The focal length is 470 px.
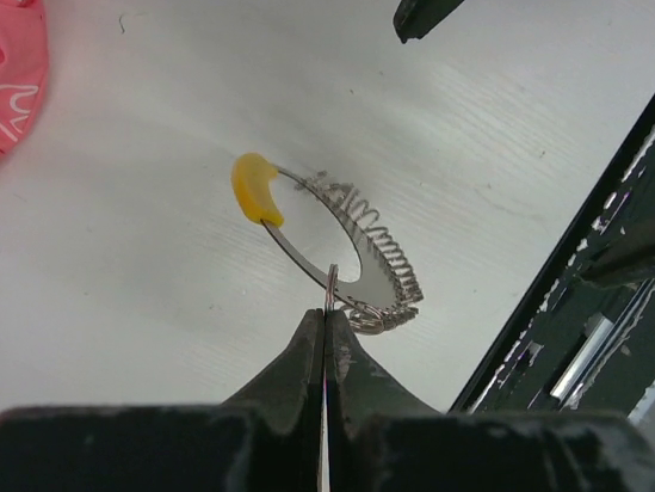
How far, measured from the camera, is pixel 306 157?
29.0 cm

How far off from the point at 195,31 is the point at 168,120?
0.05 meters

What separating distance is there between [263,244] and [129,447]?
0.896 feet

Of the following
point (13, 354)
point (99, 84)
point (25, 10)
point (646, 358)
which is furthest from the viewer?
point (646, 358)

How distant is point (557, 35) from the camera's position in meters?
0.28

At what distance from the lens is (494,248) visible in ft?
1.02

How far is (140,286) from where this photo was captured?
0.30 m

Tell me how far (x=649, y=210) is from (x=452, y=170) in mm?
141

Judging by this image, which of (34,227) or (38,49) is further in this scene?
(34,227)

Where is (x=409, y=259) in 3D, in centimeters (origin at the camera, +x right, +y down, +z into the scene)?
(5.5, 0.9, 31.1)

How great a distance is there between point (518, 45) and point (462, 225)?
0.11 metres

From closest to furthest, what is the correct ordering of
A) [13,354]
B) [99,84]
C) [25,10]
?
[25,10] → [99,84] → [13,354]

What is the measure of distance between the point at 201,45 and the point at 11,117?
11.1cm

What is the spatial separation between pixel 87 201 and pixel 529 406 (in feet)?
1.11

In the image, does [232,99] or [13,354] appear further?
[13,354]

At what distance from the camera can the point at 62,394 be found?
32.2 centimetres

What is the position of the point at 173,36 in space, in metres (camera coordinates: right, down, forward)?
(-0.088, -0.120, 0.268)

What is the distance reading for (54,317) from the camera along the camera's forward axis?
12.10 inches

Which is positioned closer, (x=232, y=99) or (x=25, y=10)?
(x=25, y=10)

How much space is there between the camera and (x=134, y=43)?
0.27 meters

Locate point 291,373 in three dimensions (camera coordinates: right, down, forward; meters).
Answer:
(-0.007, 0.025, 0.090)

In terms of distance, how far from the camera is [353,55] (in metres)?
0.28

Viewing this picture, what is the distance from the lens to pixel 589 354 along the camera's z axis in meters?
0.34
